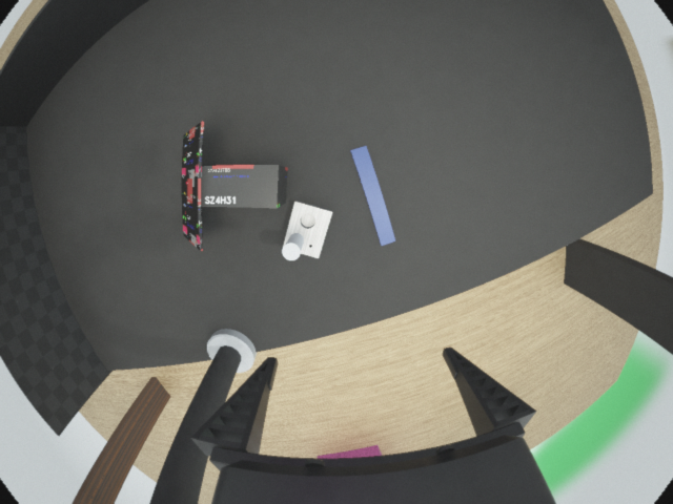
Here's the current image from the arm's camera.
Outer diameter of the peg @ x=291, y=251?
approx. 2.1 centimetres
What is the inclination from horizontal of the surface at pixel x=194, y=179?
approx. 45°
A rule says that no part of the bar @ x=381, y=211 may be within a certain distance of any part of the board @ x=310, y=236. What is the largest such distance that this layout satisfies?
approx. 5.1 centimetres
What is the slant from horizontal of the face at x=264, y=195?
approx. 0°
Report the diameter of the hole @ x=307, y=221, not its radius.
approx. 2.1 centimetres
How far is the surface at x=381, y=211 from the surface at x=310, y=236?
approx. 10.5 centimetres
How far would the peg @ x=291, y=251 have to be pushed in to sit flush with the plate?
approx. 5.5 centimetres
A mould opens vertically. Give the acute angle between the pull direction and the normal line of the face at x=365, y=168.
approx. 0°
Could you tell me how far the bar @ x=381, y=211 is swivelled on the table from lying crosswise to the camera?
approx. 71°
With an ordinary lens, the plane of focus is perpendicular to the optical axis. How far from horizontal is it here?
approx. 17°
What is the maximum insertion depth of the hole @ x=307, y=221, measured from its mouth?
approx. 1.4 centimetres
